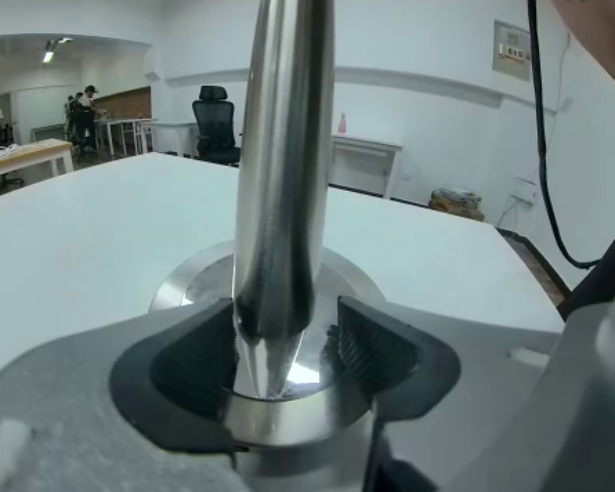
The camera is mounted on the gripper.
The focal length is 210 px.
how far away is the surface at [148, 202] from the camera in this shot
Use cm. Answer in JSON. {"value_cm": 28.0}
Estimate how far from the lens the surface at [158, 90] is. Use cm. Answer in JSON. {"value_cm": 254.7}
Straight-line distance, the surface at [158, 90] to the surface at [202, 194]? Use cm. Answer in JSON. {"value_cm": 434.8}
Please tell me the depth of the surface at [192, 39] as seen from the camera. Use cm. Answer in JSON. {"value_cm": 186.8}
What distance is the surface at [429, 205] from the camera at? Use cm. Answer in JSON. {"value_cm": 215.3}
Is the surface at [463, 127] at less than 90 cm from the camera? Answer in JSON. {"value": false}
